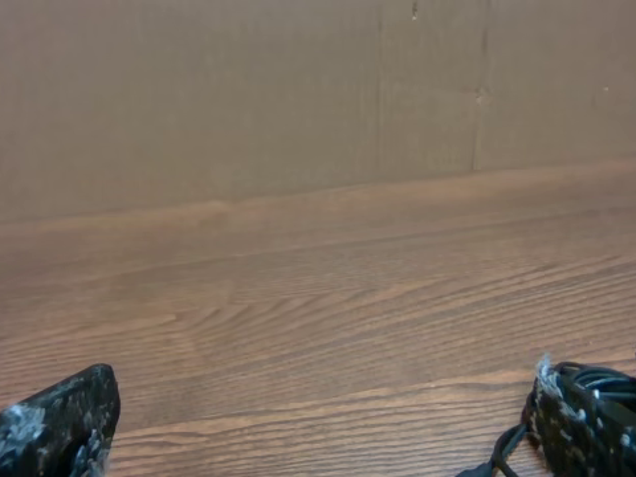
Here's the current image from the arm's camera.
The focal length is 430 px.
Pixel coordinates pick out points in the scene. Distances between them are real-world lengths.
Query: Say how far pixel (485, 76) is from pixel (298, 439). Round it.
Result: The segment joining pixel (485, 76) and pixel (298, 439) has a length of 53 centimeters.
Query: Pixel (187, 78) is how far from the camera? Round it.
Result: Pixel (187, 78) has a depth from the camera of 54 centimeters.
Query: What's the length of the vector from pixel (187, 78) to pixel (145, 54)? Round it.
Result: Measured point to point, pixel (187, 78) and pixel (145, 54) are 5 centimeters apart.
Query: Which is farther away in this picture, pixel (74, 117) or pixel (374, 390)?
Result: Between pixel (374, 390) and pixel (74, 117), the one that lies farther from the camera is pixel (74, 117).
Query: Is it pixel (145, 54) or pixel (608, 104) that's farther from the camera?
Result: For pixel (145, 54) versus pixel (608, 104), the deeper object is pixel (608, 104).
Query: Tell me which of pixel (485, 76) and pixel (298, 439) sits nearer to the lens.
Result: The nearer to the camera, of pixel (485, 76) and pixel (298, 439), is pixel (298, 439).
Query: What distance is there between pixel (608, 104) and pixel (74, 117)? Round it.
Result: In the real scene, pixel (608, 104) and pixel (74, 117) are separated by 75 centimeters, point to point.
